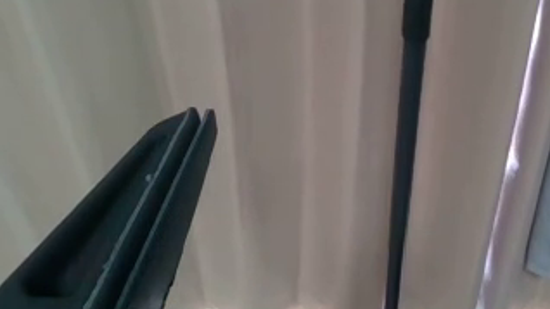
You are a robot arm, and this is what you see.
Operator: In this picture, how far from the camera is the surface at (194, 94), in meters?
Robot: 0.843 m.
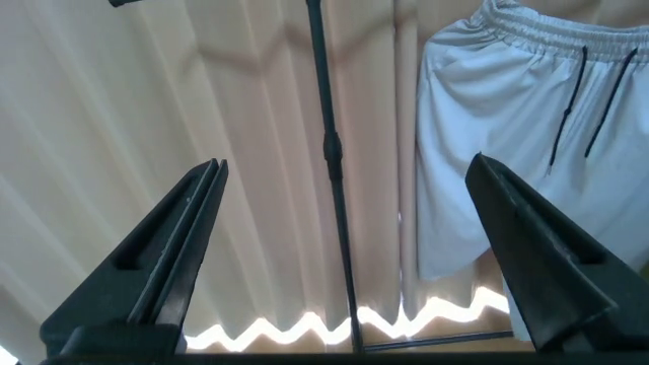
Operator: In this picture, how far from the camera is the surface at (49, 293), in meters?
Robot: 1.107 m.
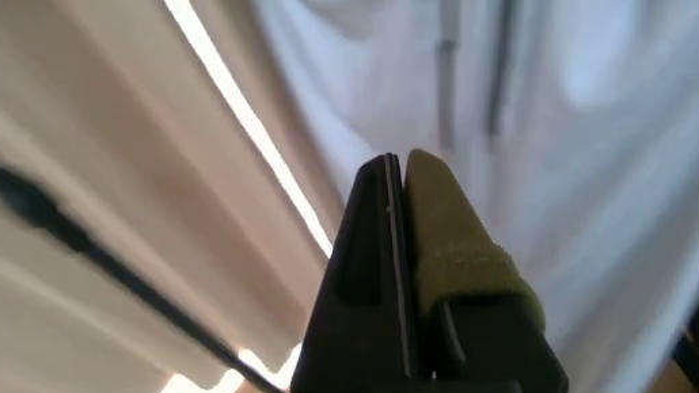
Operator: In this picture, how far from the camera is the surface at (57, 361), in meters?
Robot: 0.925 m.
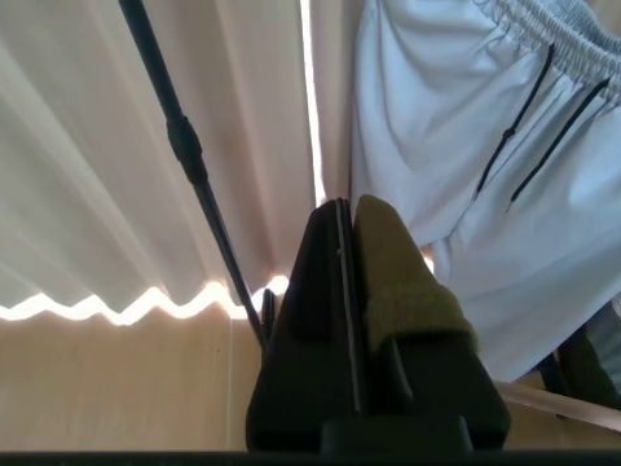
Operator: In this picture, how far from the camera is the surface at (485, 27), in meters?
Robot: 0.414 m.
